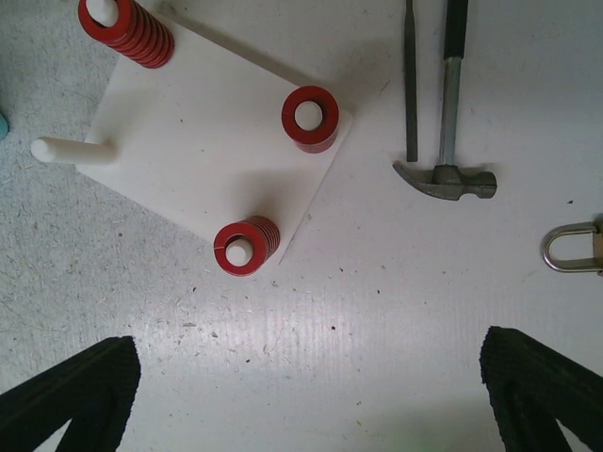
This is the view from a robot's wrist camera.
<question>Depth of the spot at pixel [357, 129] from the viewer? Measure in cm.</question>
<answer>roughly 25.0 centimetres</answer>
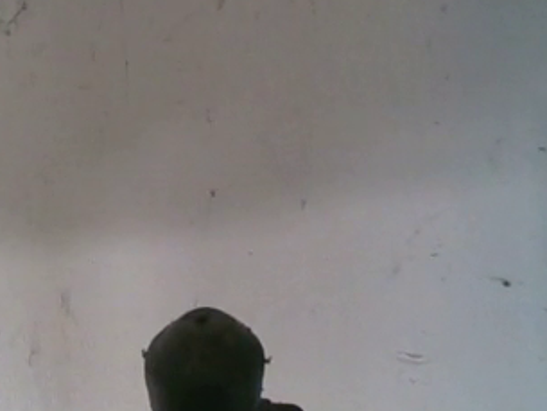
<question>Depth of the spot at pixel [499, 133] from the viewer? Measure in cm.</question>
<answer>roughly 18.9 centimetres</answer>
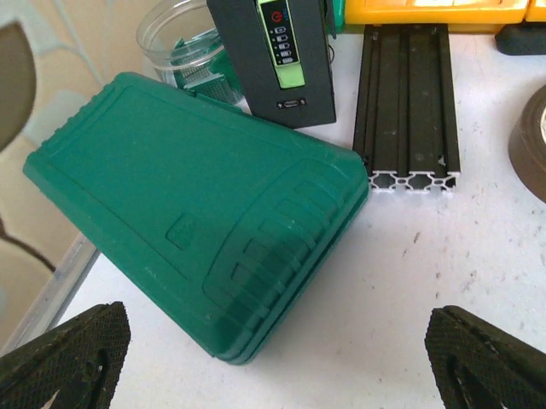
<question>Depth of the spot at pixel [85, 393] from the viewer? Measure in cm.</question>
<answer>roughly 7.9 centimetres</answer>
